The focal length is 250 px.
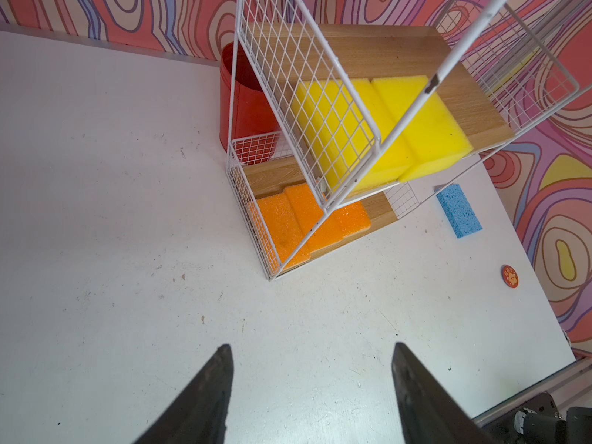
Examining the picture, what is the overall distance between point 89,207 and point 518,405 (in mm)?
794

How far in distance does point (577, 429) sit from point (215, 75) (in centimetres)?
81.9

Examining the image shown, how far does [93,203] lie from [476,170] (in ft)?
2.852

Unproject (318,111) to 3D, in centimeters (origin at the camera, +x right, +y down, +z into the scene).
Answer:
(1.7, -7.5, 17.7)

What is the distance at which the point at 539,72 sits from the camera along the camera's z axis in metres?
0.604

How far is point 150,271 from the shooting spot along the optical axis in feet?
1.195

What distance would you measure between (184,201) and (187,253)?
8.1cm

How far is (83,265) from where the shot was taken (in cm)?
34.6

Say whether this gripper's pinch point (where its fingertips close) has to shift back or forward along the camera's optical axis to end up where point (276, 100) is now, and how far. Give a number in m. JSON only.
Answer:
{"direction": "forward", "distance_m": 0.122}

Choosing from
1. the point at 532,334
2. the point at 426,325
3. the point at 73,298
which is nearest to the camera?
the point at 73,298

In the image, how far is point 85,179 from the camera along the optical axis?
0.384 meters

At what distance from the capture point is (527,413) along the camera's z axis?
417 mm

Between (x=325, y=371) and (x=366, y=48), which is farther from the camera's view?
(x=325, y=371)

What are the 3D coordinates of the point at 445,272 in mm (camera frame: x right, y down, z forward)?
(322, 101, 513)

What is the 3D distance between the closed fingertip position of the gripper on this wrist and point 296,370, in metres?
0.314

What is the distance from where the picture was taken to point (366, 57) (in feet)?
0.892

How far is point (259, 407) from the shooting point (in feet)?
1.117

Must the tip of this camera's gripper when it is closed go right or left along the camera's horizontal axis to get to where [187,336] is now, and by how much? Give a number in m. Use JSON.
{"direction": "left", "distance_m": 0.150}

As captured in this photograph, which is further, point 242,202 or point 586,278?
point 586,278

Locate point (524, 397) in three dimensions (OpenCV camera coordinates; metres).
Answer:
(0.448, 0.320, 0.458)

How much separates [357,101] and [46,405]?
422 mm

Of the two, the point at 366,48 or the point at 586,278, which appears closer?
the point at 366,48

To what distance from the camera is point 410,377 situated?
0.251 ft

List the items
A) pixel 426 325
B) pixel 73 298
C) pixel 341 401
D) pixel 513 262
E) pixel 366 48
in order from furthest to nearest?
pixel 513 262
pixel 426 325
pixel 341 401
pixel 73 298
pixel 366 48

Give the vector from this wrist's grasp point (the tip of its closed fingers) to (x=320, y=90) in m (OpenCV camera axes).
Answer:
(0.013, -0.142, 0.089)

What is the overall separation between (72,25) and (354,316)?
69.1cm

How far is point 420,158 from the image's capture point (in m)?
0.191
